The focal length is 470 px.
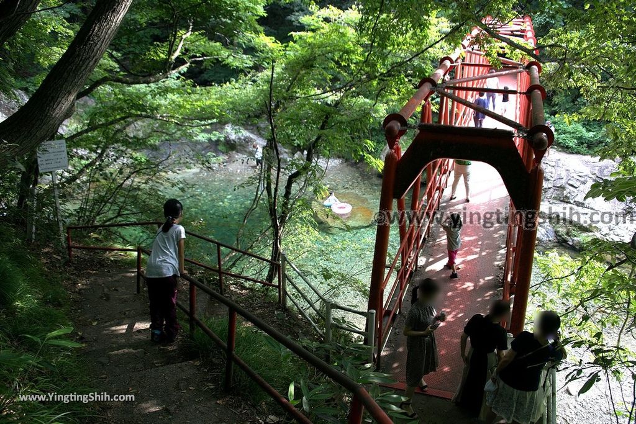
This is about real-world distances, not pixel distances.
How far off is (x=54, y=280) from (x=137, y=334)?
1978 mm

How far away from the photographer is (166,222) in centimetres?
411

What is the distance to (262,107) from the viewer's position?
928 cm

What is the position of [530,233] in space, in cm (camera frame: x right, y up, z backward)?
(186, -19, -416)

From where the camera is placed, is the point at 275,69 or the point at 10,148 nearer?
the point at 10,148

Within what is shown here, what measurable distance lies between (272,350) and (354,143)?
18.2 feet

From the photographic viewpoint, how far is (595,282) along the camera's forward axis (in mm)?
6117

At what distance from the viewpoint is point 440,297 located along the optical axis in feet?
22.0

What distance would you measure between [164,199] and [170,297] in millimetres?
6153

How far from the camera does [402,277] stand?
6.38 meters

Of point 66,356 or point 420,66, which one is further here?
point 420,66

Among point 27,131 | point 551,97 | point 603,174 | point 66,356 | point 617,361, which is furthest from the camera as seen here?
point 551,97

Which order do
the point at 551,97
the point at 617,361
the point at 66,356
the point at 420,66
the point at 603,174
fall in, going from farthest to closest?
the point at 551,97 → the point at 603,174 → the point at 420,66 → the point at 66,356 → the point at 617,361

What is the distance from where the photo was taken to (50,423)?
8.58 ft

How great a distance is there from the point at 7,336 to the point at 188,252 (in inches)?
269

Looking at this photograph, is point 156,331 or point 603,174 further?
point 603,174

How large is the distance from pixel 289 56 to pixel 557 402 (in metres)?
7.30

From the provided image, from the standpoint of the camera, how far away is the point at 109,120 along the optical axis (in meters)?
8.73

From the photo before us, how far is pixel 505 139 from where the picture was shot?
4164 mm

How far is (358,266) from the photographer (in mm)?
13266

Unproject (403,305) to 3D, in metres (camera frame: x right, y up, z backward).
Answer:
(1.21, -1.32, -6.71)

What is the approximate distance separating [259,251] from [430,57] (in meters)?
6.21

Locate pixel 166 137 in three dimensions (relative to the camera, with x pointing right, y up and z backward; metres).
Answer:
(-3.55, 1.75, -11.12)
